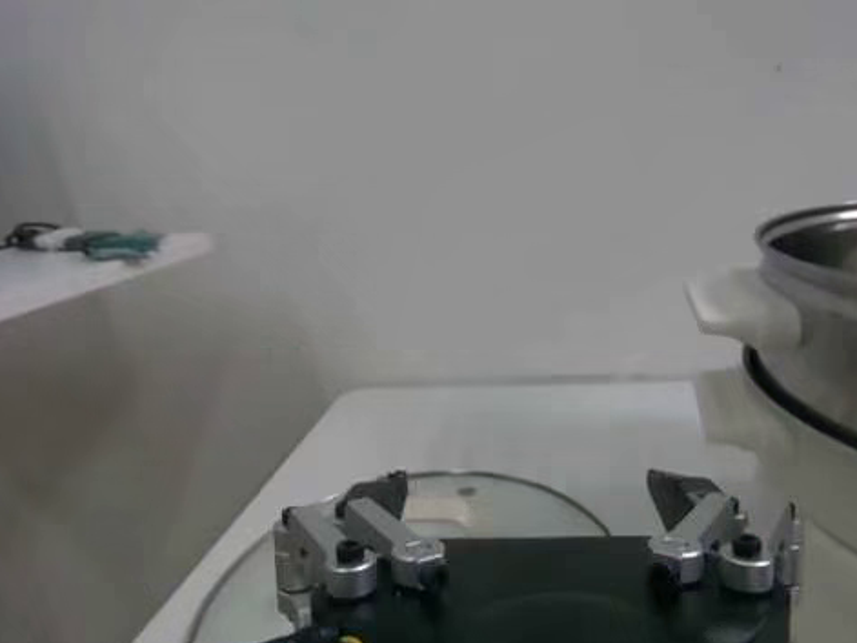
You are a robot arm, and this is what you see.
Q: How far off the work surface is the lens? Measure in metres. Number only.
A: 0.29
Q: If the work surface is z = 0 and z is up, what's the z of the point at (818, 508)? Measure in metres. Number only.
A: 0.11
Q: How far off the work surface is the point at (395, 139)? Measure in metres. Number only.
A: 0.28
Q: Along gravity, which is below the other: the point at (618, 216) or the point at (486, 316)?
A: point at (486, 316)
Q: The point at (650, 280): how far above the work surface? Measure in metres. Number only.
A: 0.12
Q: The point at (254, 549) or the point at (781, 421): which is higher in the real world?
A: point at (781, 421)
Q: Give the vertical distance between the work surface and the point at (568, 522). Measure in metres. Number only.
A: 0.00
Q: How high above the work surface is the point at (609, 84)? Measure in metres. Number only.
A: 0.32
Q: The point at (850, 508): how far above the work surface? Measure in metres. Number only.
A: 0.12
